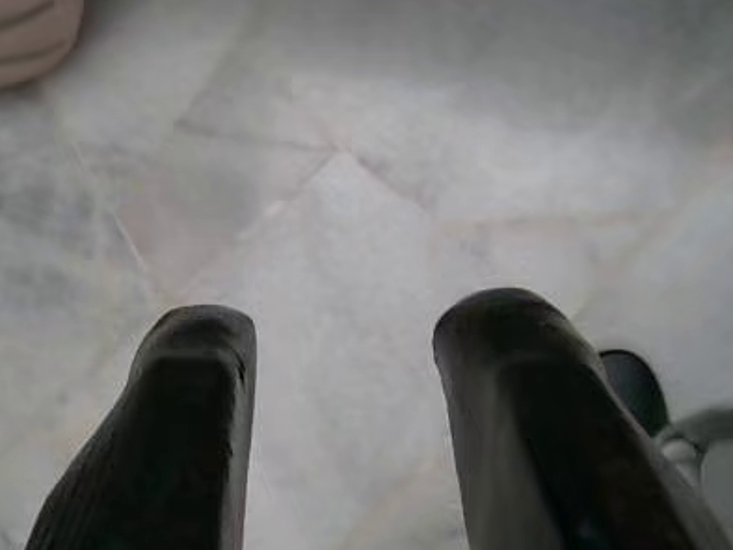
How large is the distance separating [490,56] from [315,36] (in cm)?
15.2

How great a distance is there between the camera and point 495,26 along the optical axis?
65.5cm

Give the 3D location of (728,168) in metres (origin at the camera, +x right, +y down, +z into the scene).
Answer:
(0.285, -0.084, 0.627)

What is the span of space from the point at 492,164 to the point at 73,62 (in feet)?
1.301

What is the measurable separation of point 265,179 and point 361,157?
0.285ft

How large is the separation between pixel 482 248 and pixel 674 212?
0.496 feet

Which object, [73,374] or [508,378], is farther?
[73,374]

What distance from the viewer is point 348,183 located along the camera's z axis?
0.657m

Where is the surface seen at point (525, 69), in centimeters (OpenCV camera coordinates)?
(13.2, -17.1, 64.9)

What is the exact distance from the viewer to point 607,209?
0.632m

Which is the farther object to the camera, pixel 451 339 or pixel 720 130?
pixel 720 130

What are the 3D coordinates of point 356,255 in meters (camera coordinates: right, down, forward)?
(-0.009, -0.017, 0.652)

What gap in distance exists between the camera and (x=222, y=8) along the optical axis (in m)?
0.684

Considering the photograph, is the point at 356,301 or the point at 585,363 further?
the point at 356,301

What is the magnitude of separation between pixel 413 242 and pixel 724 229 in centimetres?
24.2

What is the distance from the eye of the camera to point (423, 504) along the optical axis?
0.631m

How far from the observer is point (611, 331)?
24.58 inches

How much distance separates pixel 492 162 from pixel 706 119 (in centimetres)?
16.9

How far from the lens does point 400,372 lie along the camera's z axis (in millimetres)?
640

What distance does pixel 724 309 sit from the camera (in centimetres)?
61.8

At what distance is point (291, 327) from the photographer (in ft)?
2.141
